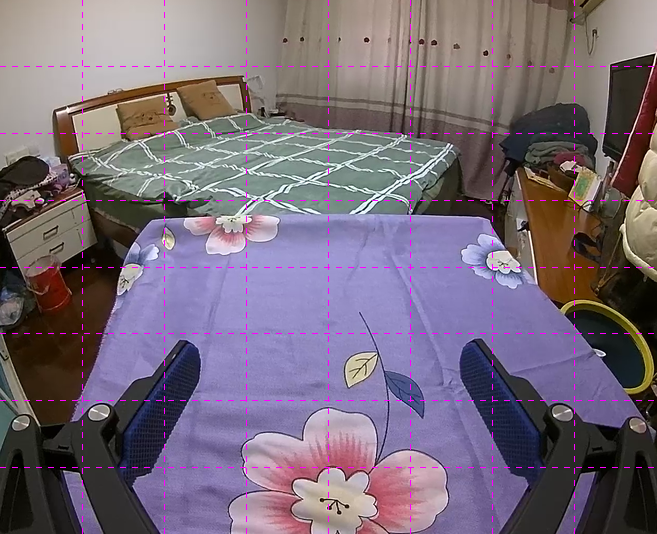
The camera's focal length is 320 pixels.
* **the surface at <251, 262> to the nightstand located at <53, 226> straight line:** 169.3 cm.
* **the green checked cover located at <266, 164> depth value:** 148.4 cm.
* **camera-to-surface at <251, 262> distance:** 45.9 cm.
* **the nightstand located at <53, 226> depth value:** 130.9 cm.
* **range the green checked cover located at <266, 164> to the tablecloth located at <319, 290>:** 122.7 cm.
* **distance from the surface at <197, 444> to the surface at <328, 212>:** 85.0 cm.
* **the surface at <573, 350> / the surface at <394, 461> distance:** 27.4 cm.
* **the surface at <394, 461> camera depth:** 22.4 cm.
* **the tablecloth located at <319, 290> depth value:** 41.3 cm.
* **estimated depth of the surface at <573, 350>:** 30.9 cm.
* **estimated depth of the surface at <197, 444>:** 22.4 cm.
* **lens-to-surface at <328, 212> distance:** 100.2 cm.
